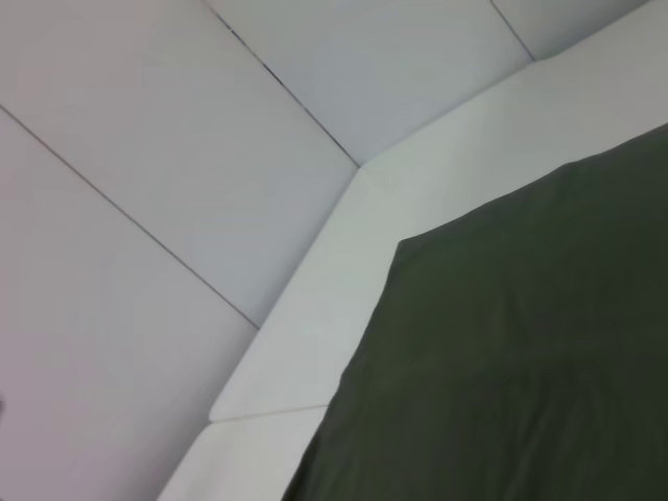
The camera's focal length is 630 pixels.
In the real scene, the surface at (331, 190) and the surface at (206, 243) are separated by 0.278 metres, point to point.
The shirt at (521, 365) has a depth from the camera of 0.497 metres.
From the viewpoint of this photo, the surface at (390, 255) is 0.834 metres away.
